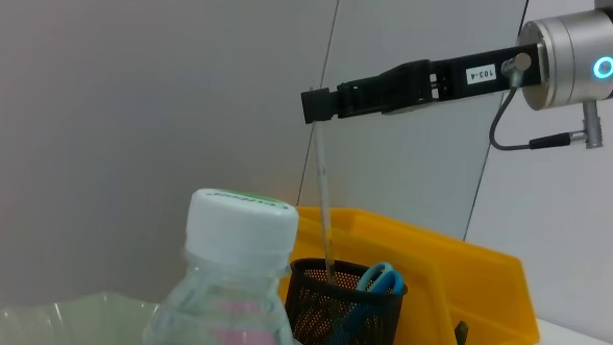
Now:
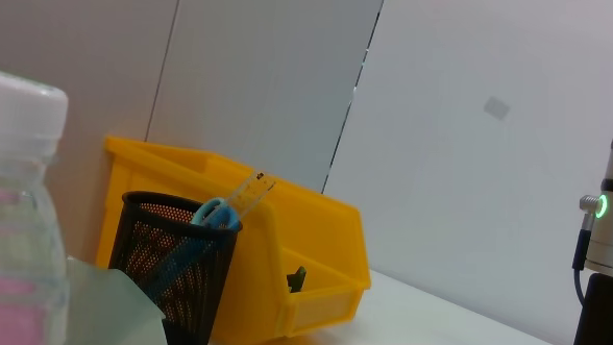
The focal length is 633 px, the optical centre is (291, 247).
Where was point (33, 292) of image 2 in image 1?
out of view
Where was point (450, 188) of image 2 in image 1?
[611, 224]
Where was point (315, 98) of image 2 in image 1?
[456, 143]
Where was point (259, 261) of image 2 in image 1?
[423, 321]
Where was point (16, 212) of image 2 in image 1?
[254, 320]
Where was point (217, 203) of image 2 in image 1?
[382, 268]
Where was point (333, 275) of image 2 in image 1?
[496, 329]
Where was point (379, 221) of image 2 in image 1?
[532, 263]
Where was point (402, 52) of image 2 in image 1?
hidden
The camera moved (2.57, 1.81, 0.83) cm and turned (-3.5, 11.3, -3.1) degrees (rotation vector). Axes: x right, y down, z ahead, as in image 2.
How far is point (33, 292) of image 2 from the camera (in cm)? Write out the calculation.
Match in image 1: out of view, so can't triangulate
Depth ≈ 17.2 cm
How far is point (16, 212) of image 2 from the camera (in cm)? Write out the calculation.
Match in image 1: (254, 320)
Lens distortion: small
Corrected for the turn = (254, 320) rotated by (3.5, -11.3, 3.1) degrees = (123, 277)
Disparity in x = 123 − 16 = 107 px
Pixels from centre = 123 − 291 = -168 px
Depth = (focal length × move right − pixels from centre × move ahead) ÷ disparity = (633 × 2.57 − (-168) × 0.83) ÷ 107 = (1626.81 − (-139.44)) ÷ 107 = 1766.25 ÷ 107 = 16.5 cm
